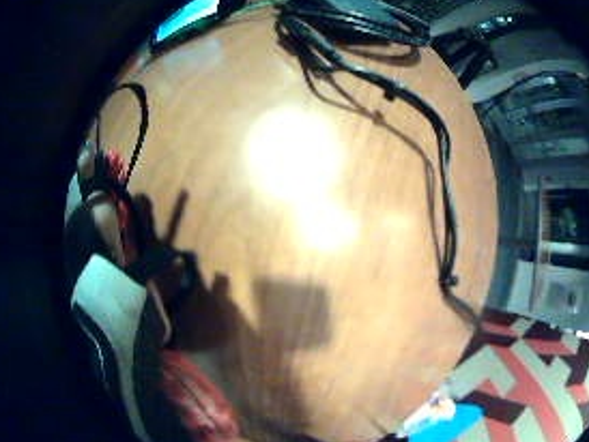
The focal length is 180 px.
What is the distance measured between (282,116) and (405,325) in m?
0.15

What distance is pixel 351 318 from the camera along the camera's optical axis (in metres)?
0.09

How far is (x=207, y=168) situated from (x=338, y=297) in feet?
0.32

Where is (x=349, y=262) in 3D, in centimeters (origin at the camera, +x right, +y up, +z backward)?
(2.8, -2.2, -8.7)

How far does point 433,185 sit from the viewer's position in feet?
0.31

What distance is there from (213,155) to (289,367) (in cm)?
12.8

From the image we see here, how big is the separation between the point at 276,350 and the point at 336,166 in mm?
109

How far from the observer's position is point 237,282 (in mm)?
82

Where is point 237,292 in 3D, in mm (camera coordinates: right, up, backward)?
(-30, -35, -82)

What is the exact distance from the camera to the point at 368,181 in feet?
0.30

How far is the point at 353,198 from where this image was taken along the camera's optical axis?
0.09 m

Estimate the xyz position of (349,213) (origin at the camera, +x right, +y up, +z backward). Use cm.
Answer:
(2.8, 0.4, -8.9)

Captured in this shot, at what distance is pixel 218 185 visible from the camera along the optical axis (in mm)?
84

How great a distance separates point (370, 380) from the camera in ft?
0.28

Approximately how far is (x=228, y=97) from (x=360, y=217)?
10.9 centimetres

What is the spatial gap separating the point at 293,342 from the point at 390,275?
6.9cm

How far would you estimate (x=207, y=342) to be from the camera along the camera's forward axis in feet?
0.26

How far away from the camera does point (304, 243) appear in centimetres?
8.7
